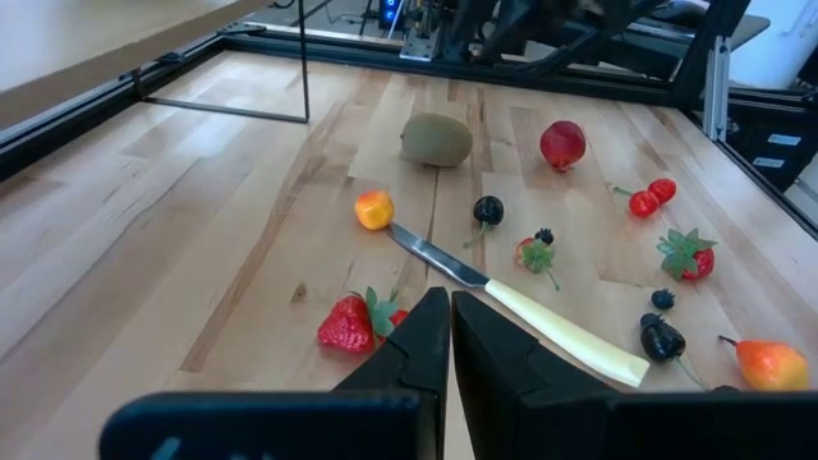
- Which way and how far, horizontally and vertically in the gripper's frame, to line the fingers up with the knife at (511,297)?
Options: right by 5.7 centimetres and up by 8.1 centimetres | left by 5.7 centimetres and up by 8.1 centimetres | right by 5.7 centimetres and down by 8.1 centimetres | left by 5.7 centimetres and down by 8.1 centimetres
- right by 5.7 centimetres and down by 8.1 centimetres
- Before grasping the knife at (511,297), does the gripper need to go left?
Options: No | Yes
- No
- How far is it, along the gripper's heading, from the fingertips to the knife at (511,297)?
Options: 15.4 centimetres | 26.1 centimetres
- 15.4 centimetres
